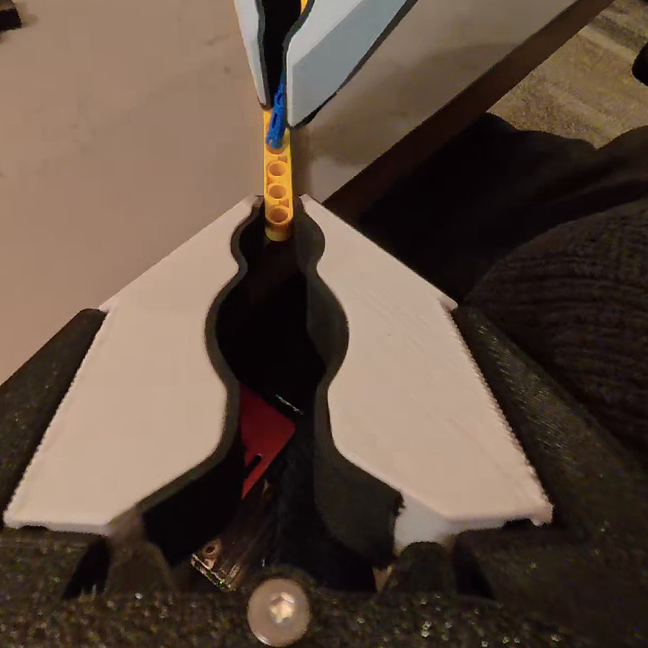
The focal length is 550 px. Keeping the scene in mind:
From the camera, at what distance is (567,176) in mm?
301

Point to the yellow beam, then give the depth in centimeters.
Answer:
[277, 178], 14.7 centimeters

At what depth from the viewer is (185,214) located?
0.148 metres

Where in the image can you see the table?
(52,277)

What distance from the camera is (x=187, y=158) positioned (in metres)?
0.157

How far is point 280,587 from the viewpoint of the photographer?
0.058 metres

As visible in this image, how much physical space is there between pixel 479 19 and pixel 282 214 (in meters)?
0.131

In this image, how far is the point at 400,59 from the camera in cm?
19.1

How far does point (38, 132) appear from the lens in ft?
0.502

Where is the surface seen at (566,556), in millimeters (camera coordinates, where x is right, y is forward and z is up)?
(26, 66, -25)

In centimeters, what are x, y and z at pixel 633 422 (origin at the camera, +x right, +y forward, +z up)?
(5.6, 10.9, -1.7)

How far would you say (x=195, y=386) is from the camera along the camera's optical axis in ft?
0.266

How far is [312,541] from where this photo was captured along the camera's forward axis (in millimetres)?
142
